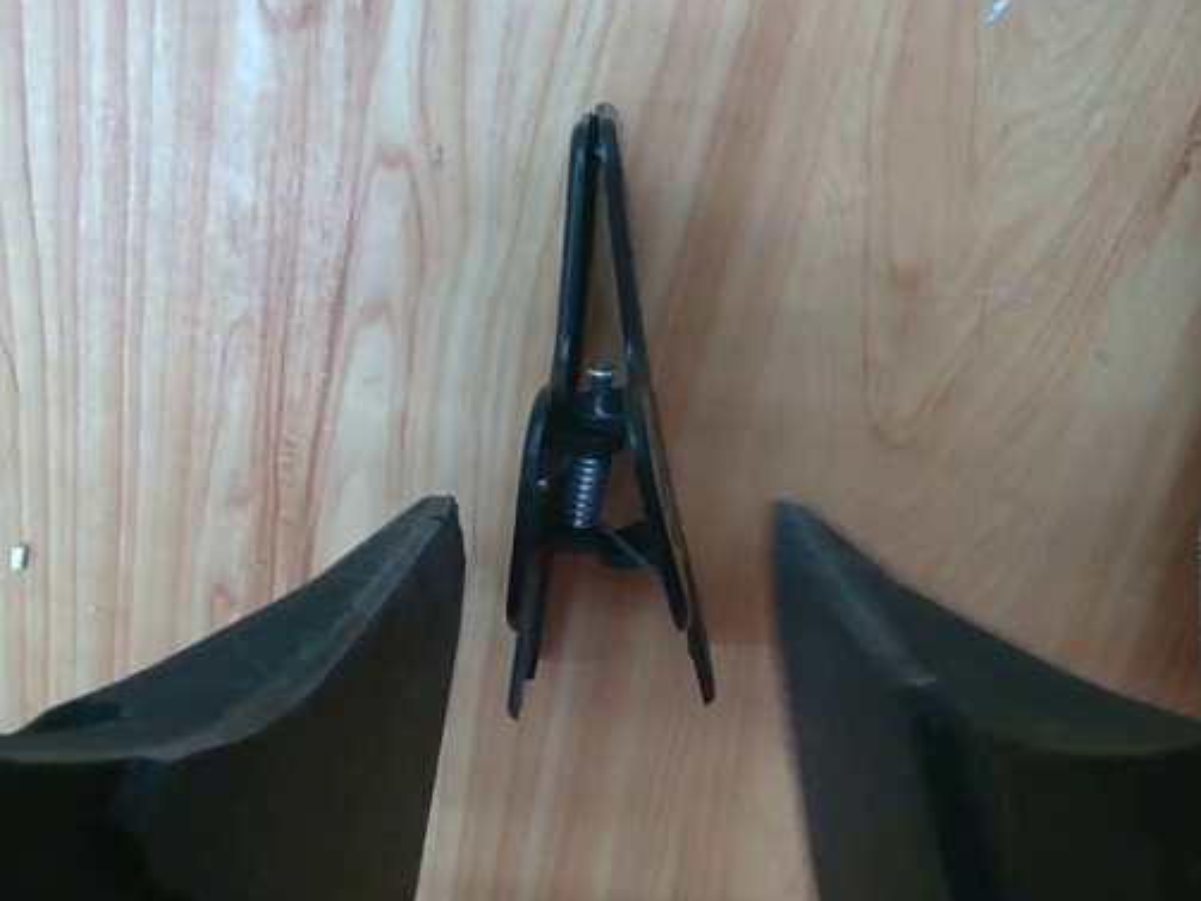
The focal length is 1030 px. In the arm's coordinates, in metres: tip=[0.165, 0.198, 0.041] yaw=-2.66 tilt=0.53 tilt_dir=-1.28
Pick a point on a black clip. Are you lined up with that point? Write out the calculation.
Black clip: at (590, 421)
Where the gripper would land: (574, 493)
Gap right in the image ~ 0.002 m
Gap up in the image ~ 0.011 m
Image right, in the arm's axes = (cos(yaw), sin(yaw)) = (cos(-2.66), sin(-2.66)) = (-0.886, -0.463)
Image up, in the arm's axes = (-sin(yaw), cos(yaw)) = (0.463, -0.886)
Move = gap right * image right + gap up * image up = 0.002 * (-0.886, -0.463) + 0.011 * (0.463, -0.886) = (0.003, -0.011) m
New position = tip + move = (0.165, 0.198) + (0.003, -0.011) = (0.168, 0.187) m
Length of the move = sqrt(0.003**2 + (-0.011)**2) = 0.011 m
Lined up (within 0.02 m)? 0.011 < 0.02, so yes
